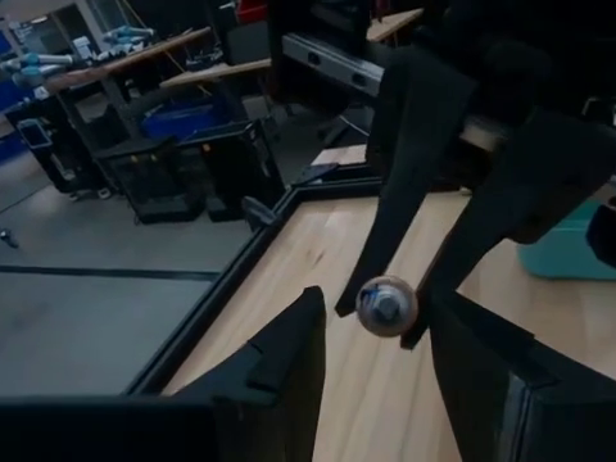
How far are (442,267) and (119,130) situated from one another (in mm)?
3817

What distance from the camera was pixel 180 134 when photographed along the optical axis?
117.51 inches

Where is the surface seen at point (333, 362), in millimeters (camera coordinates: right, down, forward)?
(21, 110, 346)

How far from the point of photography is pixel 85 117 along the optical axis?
3600 millimetres

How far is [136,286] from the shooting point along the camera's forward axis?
2.255m

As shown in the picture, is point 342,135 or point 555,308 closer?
point 555,308

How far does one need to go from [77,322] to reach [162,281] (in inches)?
17.56

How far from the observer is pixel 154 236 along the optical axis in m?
2.729

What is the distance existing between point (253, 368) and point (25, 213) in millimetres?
4744

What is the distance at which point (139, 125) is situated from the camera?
322.6 centimetres

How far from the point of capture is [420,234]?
0.459 metres

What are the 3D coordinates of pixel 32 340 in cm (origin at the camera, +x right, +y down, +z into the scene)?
(-136.9, 54.7, 212.7)

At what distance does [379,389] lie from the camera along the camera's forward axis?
310 millimetres

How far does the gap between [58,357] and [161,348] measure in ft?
6.162

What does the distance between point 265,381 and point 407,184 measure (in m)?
0.081

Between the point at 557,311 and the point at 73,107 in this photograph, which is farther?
the point at 73,107

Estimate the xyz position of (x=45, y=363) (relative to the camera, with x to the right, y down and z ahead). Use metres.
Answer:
(-1.182, 0.600, 1.923)

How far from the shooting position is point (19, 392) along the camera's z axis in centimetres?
181.2

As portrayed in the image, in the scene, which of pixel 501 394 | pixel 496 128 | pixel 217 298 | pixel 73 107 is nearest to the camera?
pixel 501 394

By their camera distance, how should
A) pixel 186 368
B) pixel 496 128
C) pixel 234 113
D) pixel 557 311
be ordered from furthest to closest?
1. pixel 234 113
2. pixel 186 368
3. pixel 557 311
4. pixel 496 128

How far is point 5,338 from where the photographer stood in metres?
2.219

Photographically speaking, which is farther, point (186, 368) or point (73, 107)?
point (73, 107)

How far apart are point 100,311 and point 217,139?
3.562 ft
